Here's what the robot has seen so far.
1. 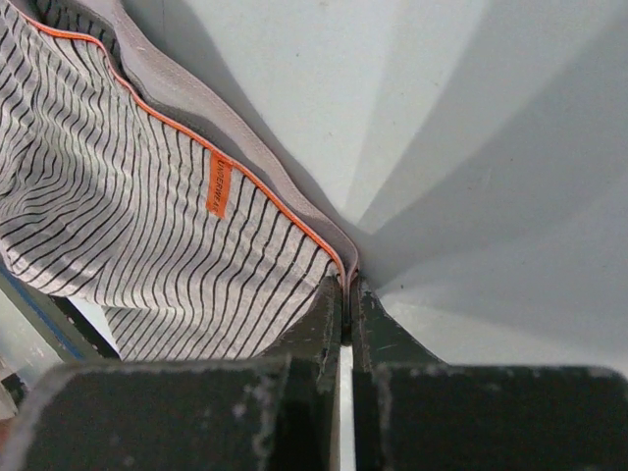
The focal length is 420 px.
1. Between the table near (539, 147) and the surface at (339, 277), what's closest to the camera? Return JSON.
{"answer": "table near (539, 147)"}
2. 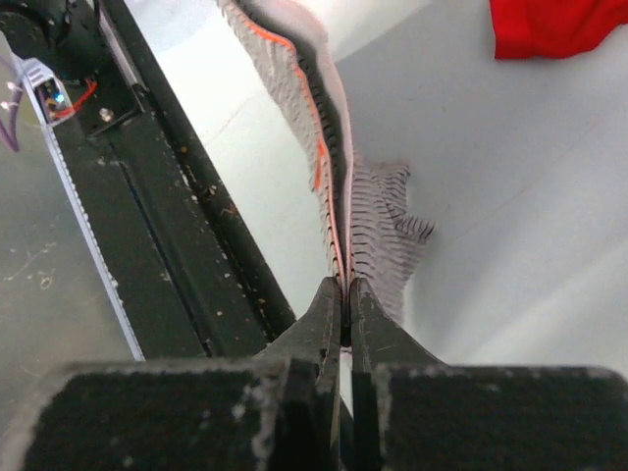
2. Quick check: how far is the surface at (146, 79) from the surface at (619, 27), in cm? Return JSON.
{"answer_cm": 53.6}
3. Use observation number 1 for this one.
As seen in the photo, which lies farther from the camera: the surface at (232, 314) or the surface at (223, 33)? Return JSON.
{"answer": "surface at (232, 314)"}
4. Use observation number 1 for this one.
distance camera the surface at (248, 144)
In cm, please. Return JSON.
{"answer_cm": 15.2}
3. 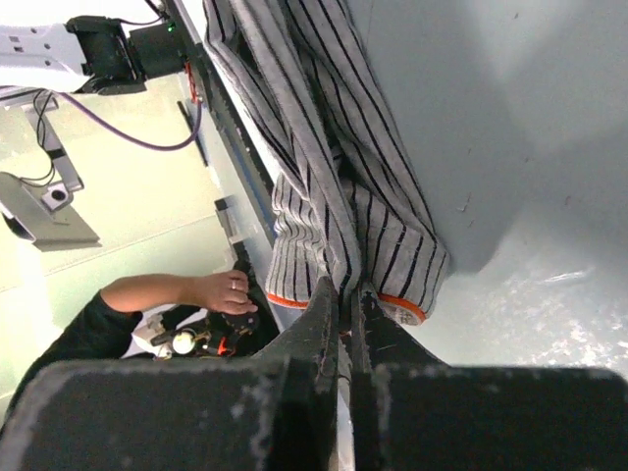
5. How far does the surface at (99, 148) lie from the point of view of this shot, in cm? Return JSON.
{"answer_cm": 156.2}
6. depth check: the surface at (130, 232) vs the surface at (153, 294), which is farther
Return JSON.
{"answer": "surface at (130, 232)"}
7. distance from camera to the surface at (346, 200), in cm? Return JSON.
{"answer_cm": 14.8}
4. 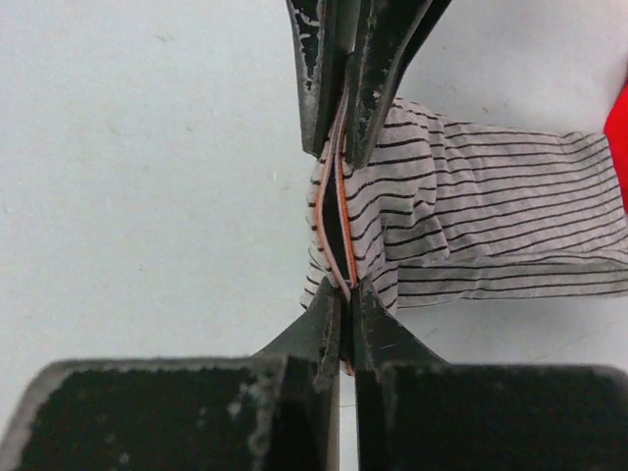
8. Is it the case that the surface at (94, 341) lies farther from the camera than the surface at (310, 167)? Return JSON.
{"answer": false}
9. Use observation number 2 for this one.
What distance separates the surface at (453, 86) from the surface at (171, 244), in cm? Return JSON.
{"answer_cm": 34.4}
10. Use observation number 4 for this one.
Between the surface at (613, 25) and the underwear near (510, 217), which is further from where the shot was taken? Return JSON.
{"answer": "surface at (613, 25)"}
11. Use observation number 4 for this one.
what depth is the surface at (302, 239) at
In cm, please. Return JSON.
{"answer_cm": 18.3}
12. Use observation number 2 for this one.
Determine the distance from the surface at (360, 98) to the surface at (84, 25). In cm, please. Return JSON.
{"answer_cm": 33.5}
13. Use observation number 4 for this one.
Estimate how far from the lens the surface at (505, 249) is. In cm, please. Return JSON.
{"answer_cm": 21.2}
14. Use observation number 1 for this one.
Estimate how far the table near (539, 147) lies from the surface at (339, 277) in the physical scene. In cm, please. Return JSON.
{"answer_cm": 7.7}
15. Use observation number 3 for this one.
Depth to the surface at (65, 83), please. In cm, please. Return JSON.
{"answer_cm": 52.3}
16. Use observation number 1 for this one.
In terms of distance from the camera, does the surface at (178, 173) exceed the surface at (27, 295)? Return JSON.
{"answer": false}
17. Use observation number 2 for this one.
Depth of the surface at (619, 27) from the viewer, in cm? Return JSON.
{"answer_cm": 41.2}
